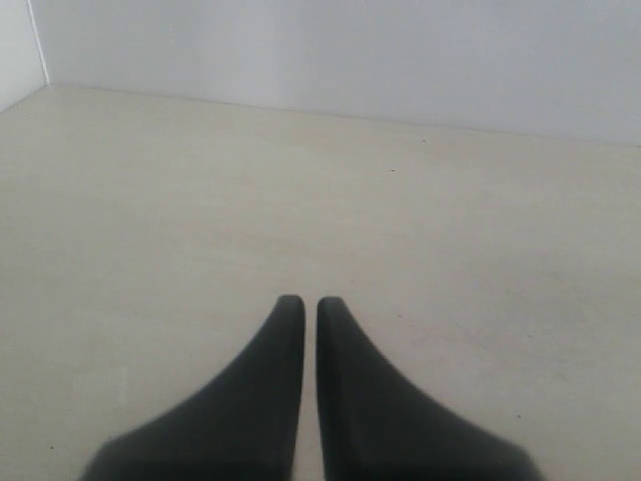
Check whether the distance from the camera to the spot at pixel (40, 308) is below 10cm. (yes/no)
no
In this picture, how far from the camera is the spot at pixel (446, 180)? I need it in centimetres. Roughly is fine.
52
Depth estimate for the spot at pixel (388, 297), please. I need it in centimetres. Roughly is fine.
38
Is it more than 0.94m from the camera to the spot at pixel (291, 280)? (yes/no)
no
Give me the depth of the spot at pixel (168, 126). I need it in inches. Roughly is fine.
23
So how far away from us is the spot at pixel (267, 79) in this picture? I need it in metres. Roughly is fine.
0.61
